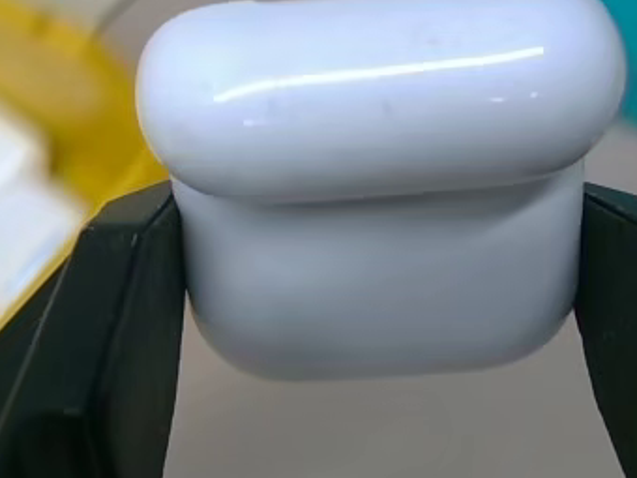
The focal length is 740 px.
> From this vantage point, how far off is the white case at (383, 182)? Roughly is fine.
The range from the camera to the white case at (383, 182) is 8 cm.
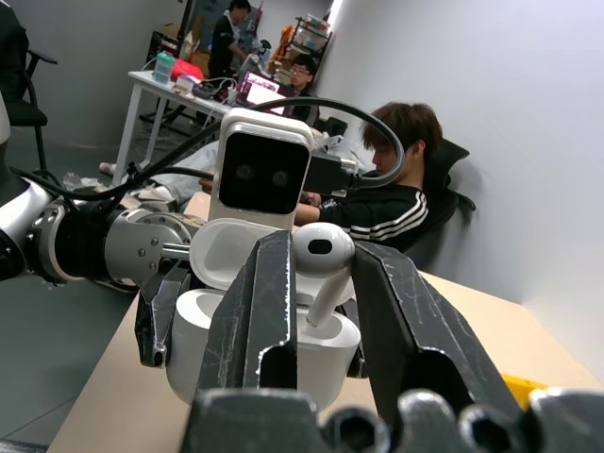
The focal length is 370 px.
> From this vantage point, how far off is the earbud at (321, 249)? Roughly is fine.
The range from the camera to the earbud at (321, 249) is 10 cm.
